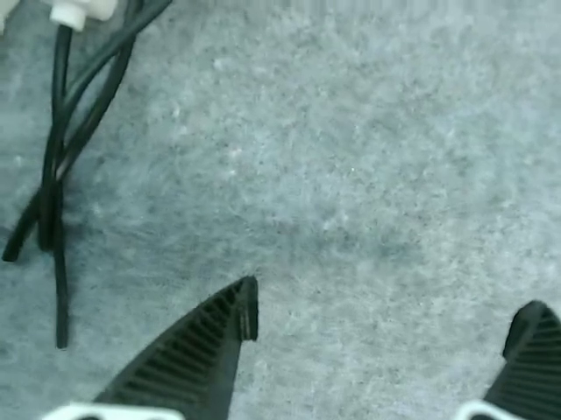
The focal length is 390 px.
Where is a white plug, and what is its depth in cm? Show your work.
Pixel: (71, 17)
Edges: (50, 15), (110, 15)
Span in pixels = 110 - 50 = 60 px
Physical span ≈ 2.3 cm
Distance from the camera = focal length × physical span / span in pixels = 390 × 2.3 / 60 = 14.9 cm
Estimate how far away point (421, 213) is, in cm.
15.3
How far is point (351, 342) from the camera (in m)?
0.159
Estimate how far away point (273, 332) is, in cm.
15.9
